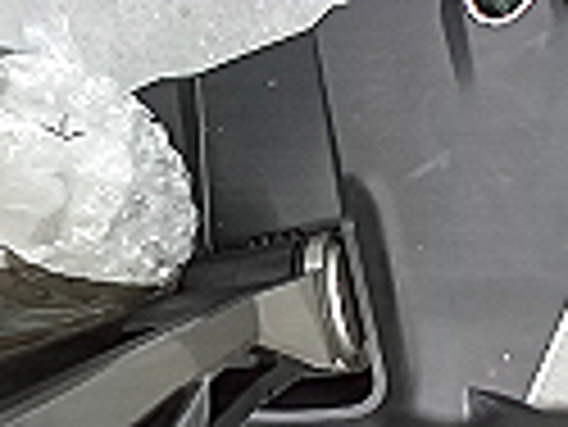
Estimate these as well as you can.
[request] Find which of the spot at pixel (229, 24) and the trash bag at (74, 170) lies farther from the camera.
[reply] The spot at pixel (229, 24).
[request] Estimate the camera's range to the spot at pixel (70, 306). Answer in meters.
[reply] 0.287 meters.
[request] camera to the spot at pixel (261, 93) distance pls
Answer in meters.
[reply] 0.573 meters.
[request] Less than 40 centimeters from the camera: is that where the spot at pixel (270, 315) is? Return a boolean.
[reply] True
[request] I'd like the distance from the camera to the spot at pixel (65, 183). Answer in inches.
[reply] 11.6 inches.
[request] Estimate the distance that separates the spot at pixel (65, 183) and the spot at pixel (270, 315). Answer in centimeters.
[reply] 17.5 centimeters.
